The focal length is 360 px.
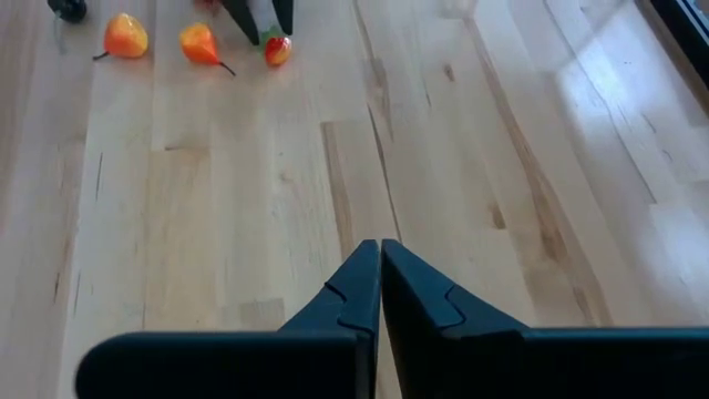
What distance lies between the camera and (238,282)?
24.3 centimetres

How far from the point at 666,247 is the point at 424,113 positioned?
225 millimetres

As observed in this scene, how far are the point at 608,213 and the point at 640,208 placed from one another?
0.104 ft

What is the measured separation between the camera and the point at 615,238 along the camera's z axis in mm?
289

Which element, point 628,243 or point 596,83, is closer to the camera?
point 628,243

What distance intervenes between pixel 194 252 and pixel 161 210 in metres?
0.04

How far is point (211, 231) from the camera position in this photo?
0.25m

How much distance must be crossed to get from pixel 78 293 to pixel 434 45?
13.76 inches

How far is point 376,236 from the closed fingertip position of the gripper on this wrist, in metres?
0.16

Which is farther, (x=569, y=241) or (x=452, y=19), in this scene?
(x=452, y=19)

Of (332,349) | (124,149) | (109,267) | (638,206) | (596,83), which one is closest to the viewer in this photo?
(332,349)

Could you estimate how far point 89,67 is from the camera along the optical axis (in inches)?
11.58

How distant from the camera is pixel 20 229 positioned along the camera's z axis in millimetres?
240

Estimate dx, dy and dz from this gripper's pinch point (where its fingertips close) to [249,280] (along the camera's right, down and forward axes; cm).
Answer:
(-7.9, 3.8, 13.5)

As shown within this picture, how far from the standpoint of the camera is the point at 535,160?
0.31m

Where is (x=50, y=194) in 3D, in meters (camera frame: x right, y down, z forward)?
(-0.211, -0.002, 0.251)

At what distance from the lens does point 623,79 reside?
35.9cm

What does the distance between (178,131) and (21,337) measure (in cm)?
16.4

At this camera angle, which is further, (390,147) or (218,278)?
(390,147)

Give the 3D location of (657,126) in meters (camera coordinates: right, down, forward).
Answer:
(0.291, -0.067, 0.340)

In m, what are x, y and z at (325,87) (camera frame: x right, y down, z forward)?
(-0.023, -0.095, 0.313)

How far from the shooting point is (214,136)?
283 mm

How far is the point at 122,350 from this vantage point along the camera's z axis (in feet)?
0.11

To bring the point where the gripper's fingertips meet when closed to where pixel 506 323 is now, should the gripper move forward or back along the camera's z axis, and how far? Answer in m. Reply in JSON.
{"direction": "back", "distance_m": 0.047}

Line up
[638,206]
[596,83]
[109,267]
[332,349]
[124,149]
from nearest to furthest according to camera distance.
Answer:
[332,349] → [109,267] → [124,149] → [638,206] → [596,83]

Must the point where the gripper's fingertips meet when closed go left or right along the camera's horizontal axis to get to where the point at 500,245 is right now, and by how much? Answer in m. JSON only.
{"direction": "right", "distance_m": 0.103}

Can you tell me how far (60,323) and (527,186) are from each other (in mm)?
346
